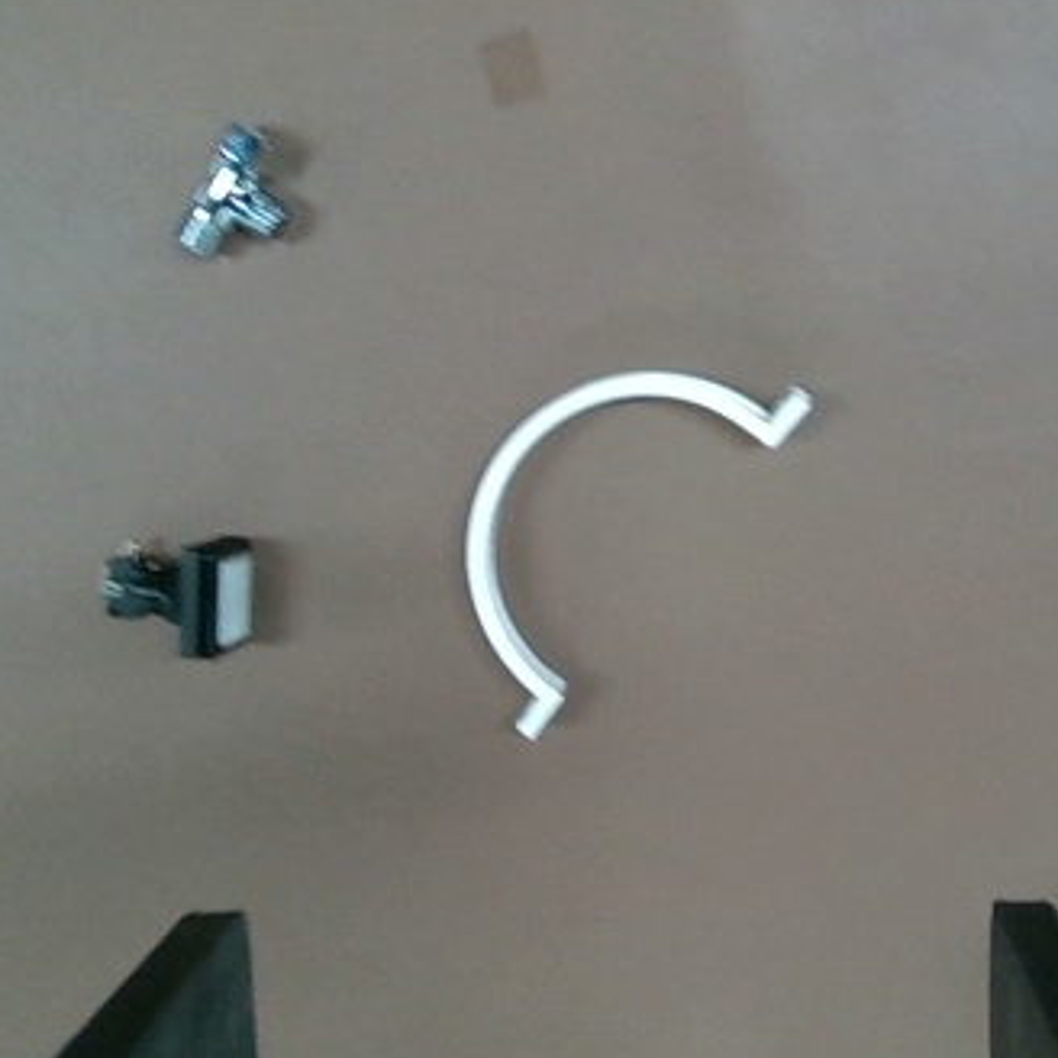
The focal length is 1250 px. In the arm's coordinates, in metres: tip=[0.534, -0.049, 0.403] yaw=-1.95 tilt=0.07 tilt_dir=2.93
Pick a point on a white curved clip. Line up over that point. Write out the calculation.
White curved clip: pixel (772, 427)
Spot straight below the gripper: (673, 454)
Offset right in the picture ≈ 0.044 m
Offset up in the picture ≈ 0.014 m
Picture right, in the arm's axes = (cos(yaw), sin(yaw)) = (cos(-1.95), sin(-1.95)) = (-0.370, -0.929)
Picture up, in the arm's axes = (-sin(yaw), cos(yaw)) = (0.929, -0.370)
Move = offset right × picture right + offset up × picture up = 0.044 × (-0.370, -0.929) + 0.014 × (0.929, -0.370) = (-0.003, -0.046) m
Target = tip + move = (0.534, -0.049) + (-0.003, -0.046) = (0.531, -0.095) m
Distance to move = √((-0.003)² + (-0.046)²) = 0.046 m
Lined up before moving (within 0.02 m)? 0.046 ≥ 0.02, so no
